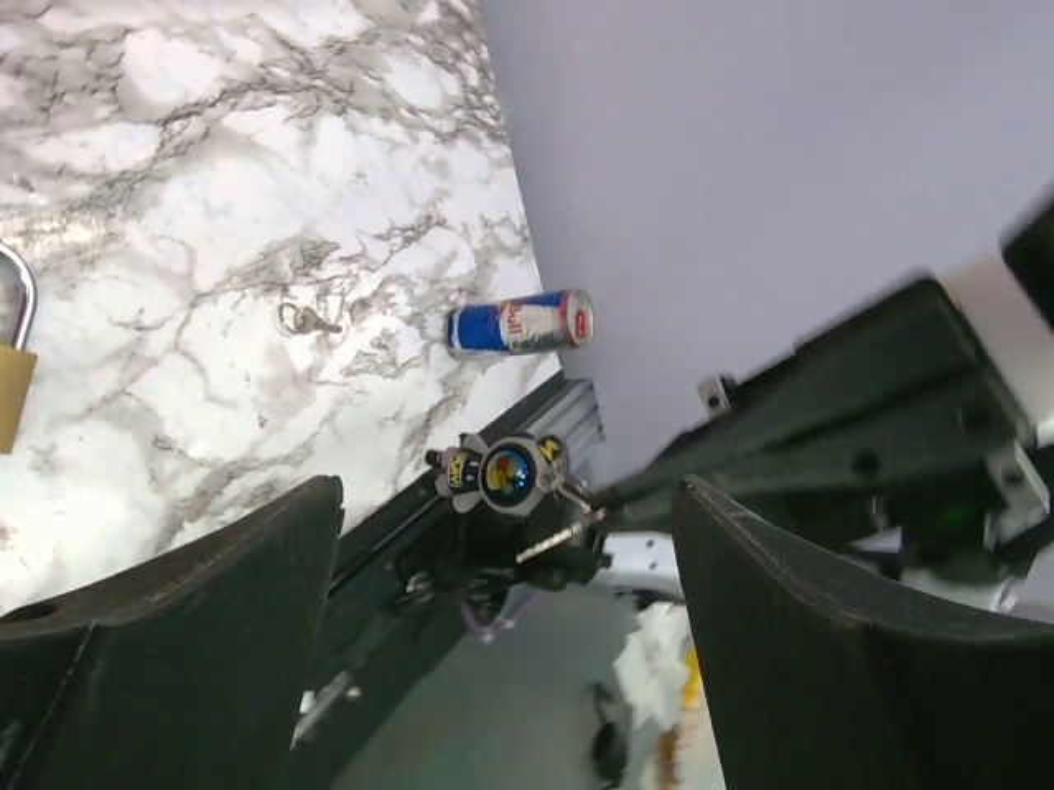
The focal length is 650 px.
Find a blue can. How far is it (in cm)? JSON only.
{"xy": [547, 321], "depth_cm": 54.9}
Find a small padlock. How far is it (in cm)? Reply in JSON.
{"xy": [17, 361], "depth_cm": 30.7}
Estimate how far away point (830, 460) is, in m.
0.20
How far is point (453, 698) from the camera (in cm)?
59.4
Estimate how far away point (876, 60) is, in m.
0.57
